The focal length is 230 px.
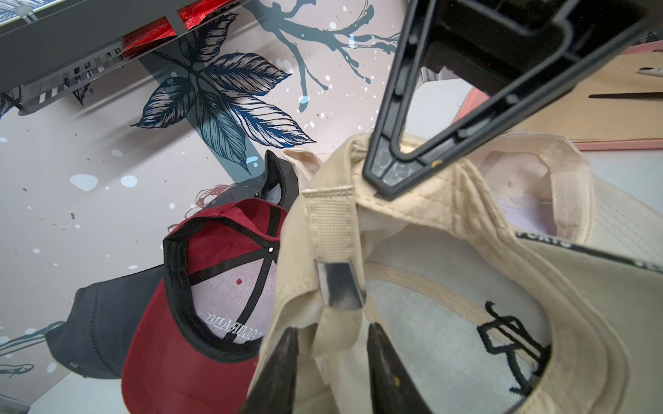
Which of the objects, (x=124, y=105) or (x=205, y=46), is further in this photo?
(x=205, y=46)

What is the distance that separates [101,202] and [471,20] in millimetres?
596

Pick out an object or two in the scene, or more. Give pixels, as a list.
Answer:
- metal buckle (339, 284)

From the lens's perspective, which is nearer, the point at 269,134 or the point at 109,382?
the point at 109,382

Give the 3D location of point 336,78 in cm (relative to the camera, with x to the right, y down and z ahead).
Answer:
(1.9, -31.1, 62.4)

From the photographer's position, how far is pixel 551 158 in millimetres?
251

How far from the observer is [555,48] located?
2.66 inches

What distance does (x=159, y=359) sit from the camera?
260 millimetres

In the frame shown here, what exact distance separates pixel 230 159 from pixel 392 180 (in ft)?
1.73

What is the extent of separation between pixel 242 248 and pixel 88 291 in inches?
7.00

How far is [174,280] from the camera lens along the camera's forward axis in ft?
0.94

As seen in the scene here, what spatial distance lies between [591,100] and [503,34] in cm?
44.8

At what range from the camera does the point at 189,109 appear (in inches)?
18.61

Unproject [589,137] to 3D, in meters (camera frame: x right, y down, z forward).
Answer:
(0.342, -0.080, 0.306)

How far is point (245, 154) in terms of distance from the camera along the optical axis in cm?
55.1

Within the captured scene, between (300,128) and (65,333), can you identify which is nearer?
(65,333)

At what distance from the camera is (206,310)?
0.32 metres

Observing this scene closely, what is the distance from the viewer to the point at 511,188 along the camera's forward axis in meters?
0.29
